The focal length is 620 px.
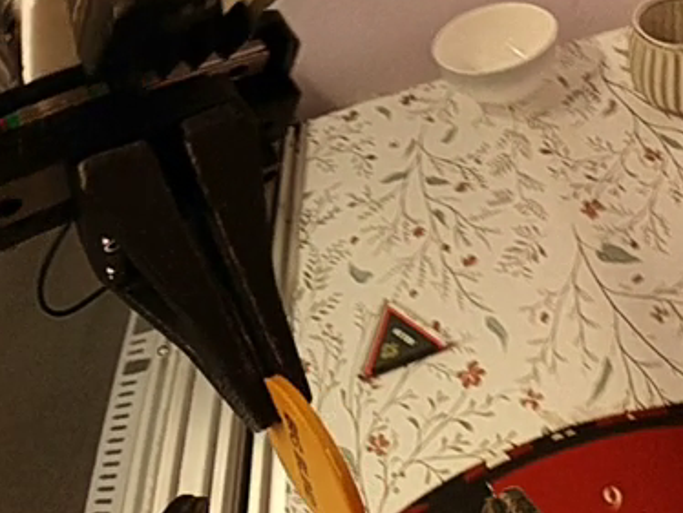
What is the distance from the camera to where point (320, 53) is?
0.687 metres

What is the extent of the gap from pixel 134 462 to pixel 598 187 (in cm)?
42.7

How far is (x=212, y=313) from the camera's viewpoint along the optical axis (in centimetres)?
14.8

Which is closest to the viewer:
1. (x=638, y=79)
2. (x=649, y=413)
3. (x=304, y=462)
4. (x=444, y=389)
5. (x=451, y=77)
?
(x=304, y=462)

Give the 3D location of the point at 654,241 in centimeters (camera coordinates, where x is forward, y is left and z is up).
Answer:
(41.2, -22.6, 0.7)

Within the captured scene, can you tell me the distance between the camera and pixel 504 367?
0.401 metres

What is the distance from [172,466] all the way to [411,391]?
0.189m

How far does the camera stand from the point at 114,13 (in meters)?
0.089

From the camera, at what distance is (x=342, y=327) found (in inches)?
18.70

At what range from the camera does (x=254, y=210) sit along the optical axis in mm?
155

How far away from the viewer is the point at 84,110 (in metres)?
0.139

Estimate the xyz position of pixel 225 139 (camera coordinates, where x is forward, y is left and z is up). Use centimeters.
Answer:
(15.0, 2.9, 2.9)

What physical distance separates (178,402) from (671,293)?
380mm

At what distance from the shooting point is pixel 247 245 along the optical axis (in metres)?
0.153

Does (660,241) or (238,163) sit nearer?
(238,163)

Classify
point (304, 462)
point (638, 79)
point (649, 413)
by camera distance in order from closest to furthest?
point (304, 462) < point (649, 413) < point (638, 79)

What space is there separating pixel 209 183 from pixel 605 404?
12.01 inches

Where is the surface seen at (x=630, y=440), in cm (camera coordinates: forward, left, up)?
(33.2, -17.0, -11.2)

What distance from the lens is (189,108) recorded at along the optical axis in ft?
0.484

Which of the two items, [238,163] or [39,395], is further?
[39,395]

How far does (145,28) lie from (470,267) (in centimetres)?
39.1

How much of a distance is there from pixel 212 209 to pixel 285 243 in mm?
413

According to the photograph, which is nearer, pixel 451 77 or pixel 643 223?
pixel 643 223
